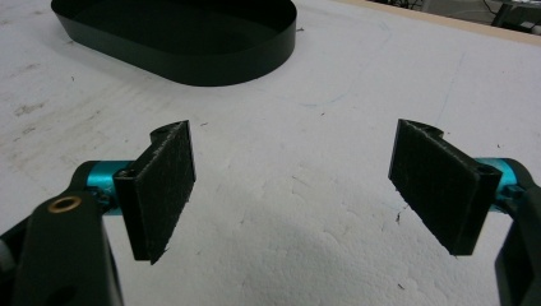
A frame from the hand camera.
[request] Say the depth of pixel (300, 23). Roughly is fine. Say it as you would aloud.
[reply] Thirteen inches.
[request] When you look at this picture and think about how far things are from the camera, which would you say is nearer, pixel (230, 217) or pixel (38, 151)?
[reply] Pixel (230, 217).
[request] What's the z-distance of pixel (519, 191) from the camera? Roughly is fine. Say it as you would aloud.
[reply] Three inches.
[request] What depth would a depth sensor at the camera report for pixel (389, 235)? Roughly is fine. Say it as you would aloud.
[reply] Six inches.
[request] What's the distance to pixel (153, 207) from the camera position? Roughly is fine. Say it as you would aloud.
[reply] Three inches.
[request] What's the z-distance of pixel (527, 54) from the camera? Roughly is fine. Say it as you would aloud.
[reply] Ten inches.
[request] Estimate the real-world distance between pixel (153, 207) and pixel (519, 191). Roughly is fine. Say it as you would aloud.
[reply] Four inches.
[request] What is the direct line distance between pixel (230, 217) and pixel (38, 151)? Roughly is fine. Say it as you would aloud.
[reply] Six inches.
